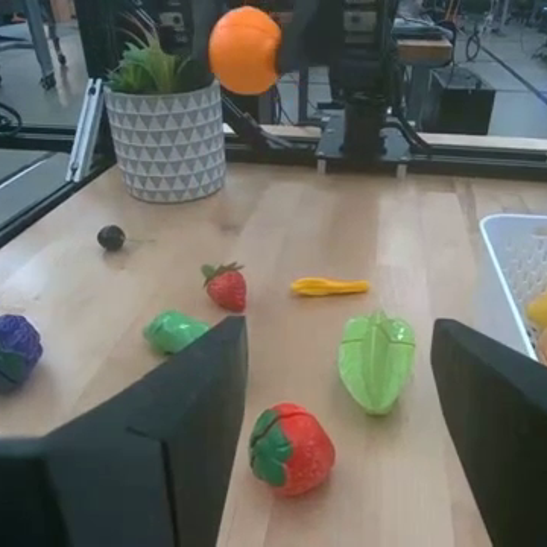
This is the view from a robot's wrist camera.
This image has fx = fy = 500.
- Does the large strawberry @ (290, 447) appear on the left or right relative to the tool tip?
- left
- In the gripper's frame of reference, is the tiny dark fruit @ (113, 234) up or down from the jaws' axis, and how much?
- 8.0 cm down
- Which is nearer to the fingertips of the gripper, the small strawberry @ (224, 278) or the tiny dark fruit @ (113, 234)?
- the small strawberry
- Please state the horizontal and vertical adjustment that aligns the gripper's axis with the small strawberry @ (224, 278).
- 6.5 cm to the left, 9.0 cm down
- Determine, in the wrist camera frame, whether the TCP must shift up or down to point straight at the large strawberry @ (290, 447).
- down
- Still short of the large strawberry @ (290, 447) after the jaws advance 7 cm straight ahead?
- yes
